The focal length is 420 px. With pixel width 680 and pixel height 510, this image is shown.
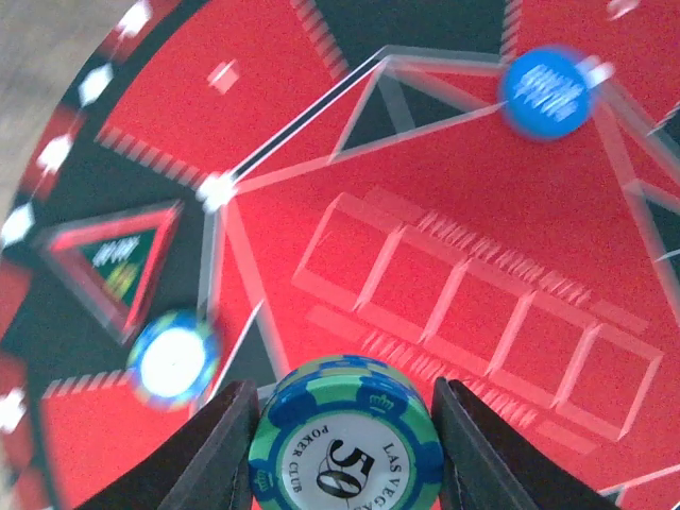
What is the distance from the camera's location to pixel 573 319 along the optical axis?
21.2 cm

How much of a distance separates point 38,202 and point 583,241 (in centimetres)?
28.5

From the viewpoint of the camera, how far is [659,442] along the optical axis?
0.207 m

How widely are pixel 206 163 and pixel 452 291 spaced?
144mm

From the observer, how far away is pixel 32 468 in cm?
20.4

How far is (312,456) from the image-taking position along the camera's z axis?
79 millimetres

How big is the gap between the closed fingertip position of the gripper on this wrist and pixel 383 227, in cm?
13.1

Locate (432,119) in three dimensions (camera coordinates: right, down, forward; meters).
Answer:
(0.050, -0.072, 0.219)

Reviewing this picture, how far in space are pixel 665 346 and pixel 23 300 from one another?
0.330 meters

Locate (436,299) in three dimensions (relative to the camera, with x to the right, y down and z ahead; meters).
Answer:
(0.050, 0.023, 0.212)

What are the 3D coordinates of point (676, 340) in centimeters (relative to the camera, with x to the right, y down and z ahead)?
(17.4, 4.4, 21.1)

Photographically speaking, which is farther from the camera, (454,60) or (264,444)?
(454,60)

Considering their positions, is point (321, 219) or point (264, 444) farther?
point (321, 219)

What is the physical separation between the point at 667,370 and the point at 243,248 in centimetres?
22.6

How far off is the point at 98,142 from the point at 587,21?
0.890 feet

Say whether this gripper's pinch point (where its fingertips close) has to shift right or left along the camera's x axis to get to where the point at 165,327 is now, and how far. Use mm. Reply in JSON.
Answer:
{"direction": "left", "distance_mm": 84}

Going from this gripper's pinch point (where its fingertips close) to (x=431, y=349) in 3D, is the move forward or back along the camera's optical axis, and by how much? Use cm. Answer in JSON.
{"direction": "forward", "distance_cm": 11.5}

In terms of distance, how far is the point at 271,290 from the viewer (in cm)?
21.2

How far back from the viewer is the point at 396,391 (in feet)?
0.259

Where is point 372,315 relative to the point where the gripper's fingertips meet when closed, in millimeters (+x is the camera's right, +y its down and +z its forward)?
(16, -4, 116)

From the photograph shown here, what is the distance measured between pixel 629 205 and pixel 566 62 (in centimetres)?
8.3

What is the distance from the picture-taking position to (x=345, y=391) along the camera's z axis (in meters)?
0.077

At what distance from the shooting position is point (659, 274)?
0.701 ft

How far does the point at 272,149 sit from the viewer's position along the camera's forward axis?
217mm
